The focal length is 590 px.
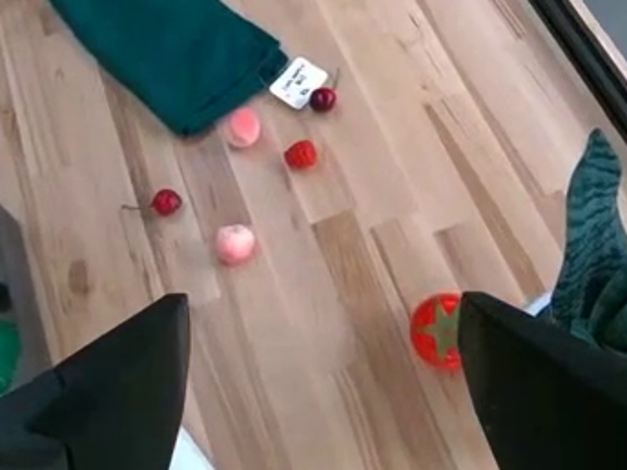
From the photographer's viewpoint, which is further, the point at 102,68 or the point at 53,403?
the point at 102,68

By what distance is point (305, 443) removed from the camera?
0.441 meters

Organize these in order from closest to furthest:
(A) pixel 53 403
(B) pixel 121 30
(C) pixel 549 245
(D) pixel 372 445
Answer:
1. (A) pixel 53 403
2. (D) pixel 372 445
3. (C) pixel 549 245
4. (B) pixel 121 30

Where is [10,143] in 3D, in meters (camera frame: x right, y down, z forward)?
(-0.286, -0.087, 0.534)

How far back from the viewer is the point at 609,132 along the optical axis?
52.1 centimetres

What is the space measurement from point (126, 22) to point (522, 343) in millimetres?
569

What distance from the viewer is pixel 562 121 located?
20.69 inches

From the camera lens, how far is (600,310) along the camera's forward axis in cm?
33.4

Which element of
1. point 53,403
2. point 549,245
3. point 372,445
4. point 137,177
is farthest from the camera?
point 137,177

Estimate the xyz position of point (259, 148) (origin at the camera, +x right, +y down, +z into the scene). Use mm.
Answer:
(-49, -78, 525)

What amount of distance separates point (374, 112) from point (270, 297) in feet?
0.633

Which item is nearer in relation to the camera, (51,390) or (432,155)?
(51,390)

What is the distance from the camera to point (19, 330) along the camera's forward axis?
44.3cm

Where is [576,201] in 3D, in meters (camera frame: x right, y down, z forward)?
(0.128, -0.017, 0.295)

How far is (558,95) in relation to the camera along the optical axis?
534 mm

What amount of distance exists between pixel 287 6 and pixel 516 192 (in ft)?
0.929

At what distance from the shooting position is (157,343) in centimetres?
8.4

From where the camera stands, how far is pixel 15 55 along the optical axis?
0.569 meters

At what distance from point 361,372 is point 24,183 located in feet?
1.121

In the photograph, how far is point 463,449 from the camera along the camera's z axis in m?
0.438

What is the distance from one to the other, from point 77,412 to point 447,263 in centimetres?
44.2

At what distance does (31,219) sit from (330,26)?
332 millimetres

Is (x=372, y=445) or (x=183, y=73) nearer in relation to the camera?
(x=372, y=445)
